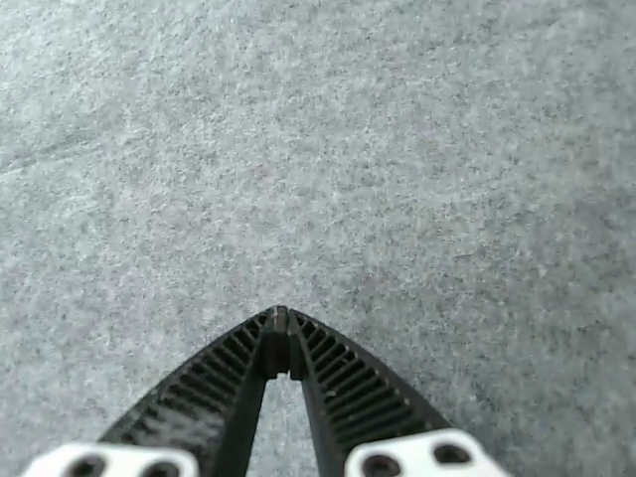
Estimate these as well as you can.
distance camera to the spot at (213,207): 18 cm
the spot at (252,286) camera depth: 16 cm
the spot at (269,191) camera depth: 17 cm
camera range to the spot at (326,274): 16 cm
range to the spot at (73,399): 17 cm
